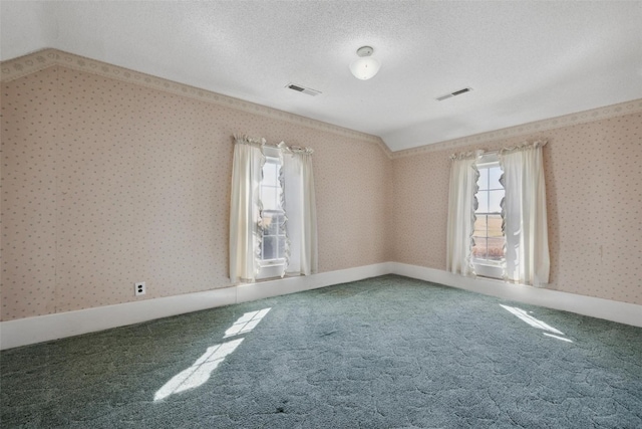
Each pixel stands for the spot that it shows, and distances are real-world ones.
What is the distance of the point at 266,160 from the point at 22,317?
2.79 m

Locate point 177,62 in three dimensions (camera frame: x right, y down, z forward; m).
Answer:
(-1.38, -1.45, 2.63)

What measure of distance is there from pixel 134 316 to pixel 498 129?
5068 mm

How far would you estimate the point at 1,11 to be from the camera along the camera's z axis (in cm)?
179

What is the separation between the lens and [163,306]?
2.92 metres

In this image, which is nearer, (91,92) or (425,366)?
(425,366)

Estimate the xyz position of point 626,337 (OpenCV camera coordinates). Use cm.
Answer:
(283, 113, 254)

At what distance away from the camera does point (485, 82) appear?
2908mm

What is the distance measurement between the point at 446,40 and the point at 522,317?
291 centimetres

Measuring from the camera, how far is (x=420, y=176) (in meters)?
4.85

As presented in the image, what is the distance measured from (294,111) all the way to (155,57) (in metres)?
1.75

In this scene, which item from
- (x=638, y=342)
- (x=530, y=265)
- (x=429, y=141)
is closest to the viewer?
(x=638, y=342)

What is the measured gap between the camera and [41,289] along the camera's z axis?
2365 mm

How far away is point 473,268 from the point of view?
4.07m

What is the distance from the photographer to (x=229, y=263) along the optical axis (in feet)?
11.0

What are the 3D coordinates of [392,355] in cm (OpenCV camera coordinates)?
(57, 111, 217)

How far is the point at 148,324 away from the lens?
273cm

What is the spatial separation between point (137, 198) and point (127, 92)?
1.06 metres

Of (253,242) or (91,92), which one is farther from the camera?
(253,242)

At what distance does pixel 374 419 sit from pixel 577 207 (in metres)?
3.43

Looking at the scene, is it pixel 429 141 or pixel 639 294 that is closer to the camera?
pixel 639 294

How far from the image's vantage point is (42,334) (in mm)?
2350

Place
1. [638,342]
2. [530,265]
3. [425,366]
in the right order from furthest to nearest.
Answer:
[530,265] → [638,342] → [425,366]
